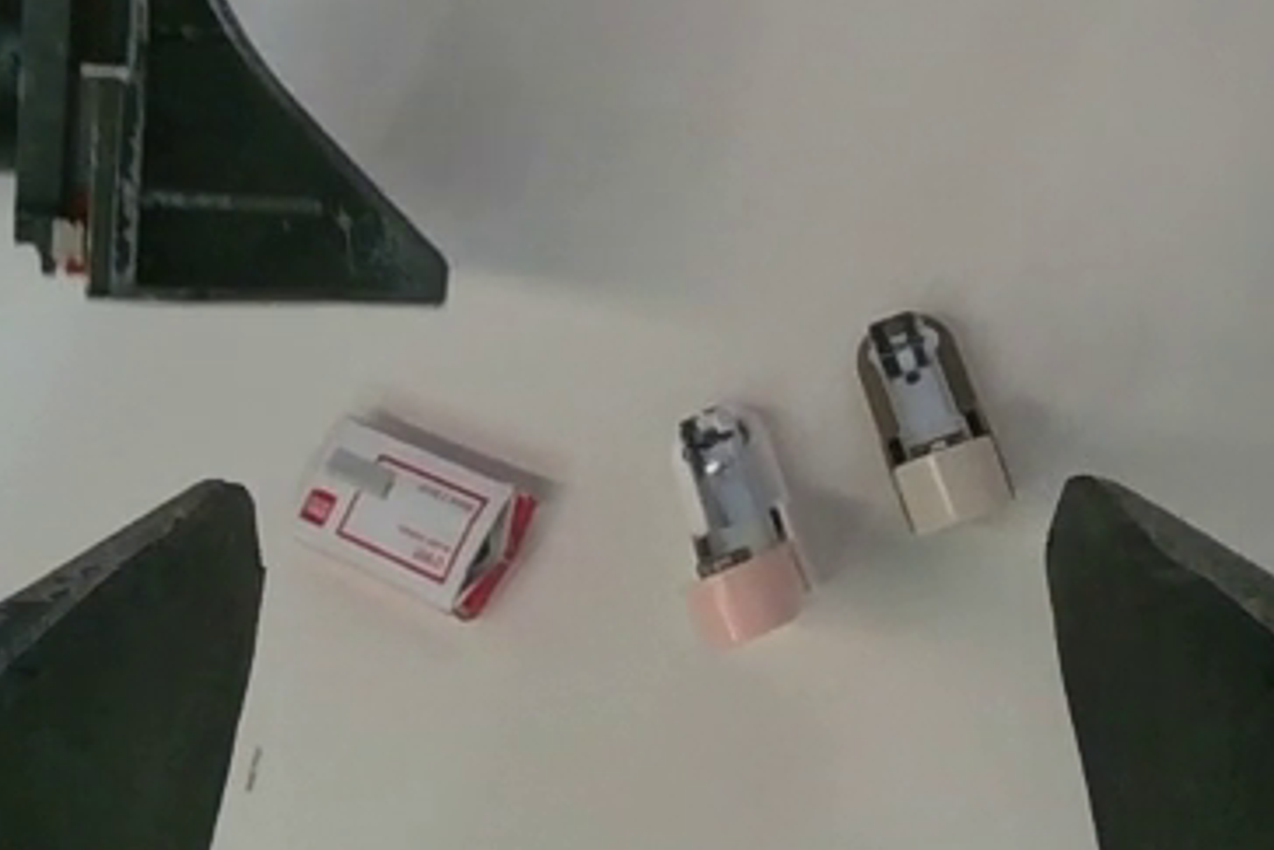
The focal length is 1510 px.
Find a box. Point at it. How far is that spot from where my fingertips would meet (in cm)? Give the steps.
Where the fingertips would meet: at (652, 507), depth ≈ 14.9 cm
Box: at (414, 508), depth ≈ 42.1 cm
Ahead = object depth - fingertip depth = 42.1 - 14.9 = 27.2 cm
Right of the fingertips ≈ -7.0 cm
Down from the fingertips ≈ 3.2 cm
Straight-line distance = √(ahead² + right² + down²) = √(27.2² + (-7.0)² + 3.2²) = 28.3 cm
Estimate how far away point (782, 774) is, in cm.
36.1
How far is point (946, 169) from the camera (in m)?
0.442
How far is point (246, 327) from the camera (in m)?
0.500
